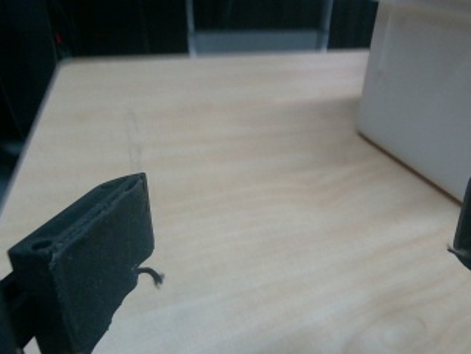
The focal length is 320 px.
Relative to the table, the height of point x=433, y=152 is 23 mm.
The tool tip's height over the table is 70 mm.
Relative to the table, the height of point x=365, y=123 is 15 mm.
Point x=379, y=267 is 0 mm above the table.
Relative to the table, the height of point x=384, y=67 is 69 mm.
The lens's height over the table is 140 mm.
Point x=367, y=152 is 0 mm above the table.
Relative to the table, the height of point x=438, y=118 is 49 mm.
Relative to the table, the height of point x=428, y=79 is 72 mm.
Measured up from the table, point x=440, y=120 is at 48 mm.
